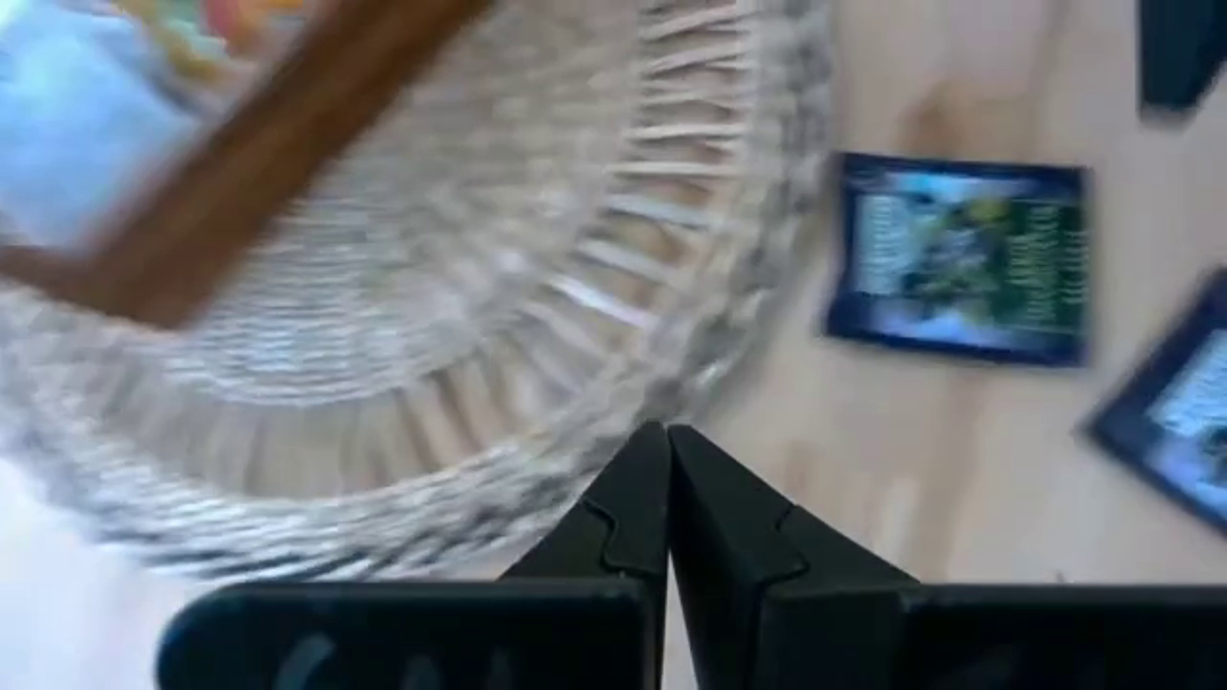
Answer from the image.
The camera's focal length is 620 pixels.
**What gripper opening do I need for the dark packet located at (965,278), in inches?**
roughly 2.8 in

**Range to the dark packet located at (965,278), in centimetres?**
roughly 18.8 cm

